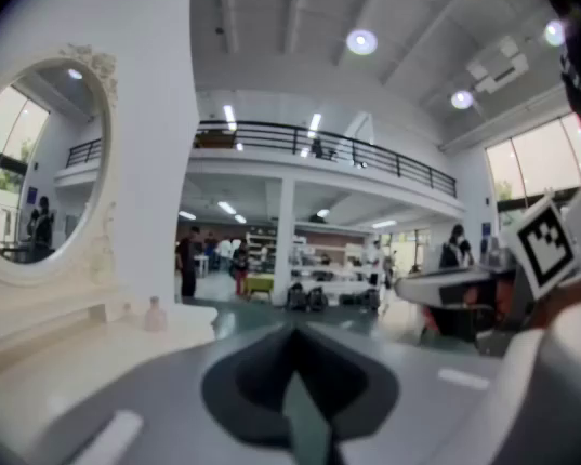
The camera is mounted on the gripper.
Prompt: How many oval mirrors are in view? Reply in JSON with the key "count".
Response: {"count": 1}

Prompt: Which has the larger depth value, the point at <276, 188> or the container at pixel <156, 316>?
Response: The point at <276, 188>

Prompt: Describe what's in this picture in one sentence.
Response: A fisheye view past a dark gripper shows a tall white workshop-like hall with a railed upper level, shelves and people in the background, and a cream vanity with a mirror on the left.

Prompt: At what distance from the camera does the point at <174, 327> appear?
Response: 1.4 ft

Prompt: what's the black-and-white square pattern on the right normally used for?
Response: Visual tracking or pose estimation (fiducial marker)

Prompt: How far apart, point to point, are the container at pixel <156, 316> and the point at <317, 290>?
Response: 8.1 ft

